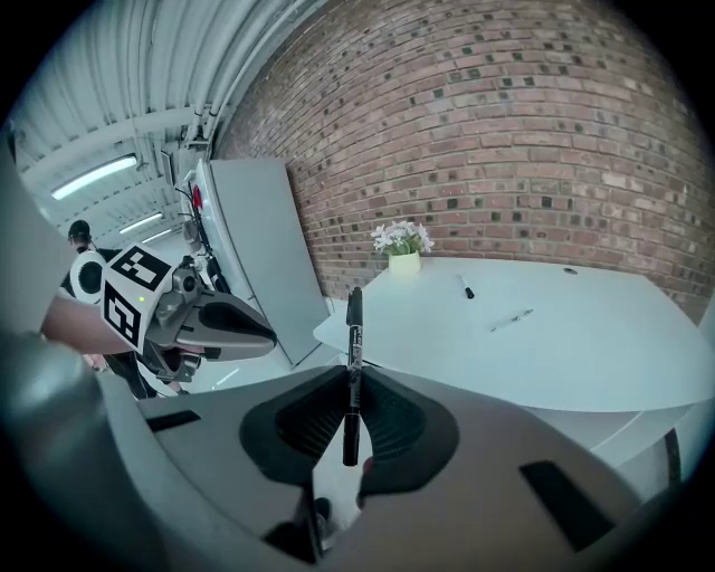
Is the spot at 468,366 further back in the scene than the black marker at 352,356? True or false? True.
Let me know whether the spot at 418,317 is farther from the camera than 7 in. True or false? True.
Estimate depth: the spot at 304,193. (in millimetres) About 1119 mm.
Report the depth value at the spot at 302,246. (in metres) About 1.239 m.
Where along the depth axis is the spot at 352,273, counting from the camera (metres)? About 1.182 m.
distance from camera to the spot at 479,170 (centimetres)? About 49.7 cm.
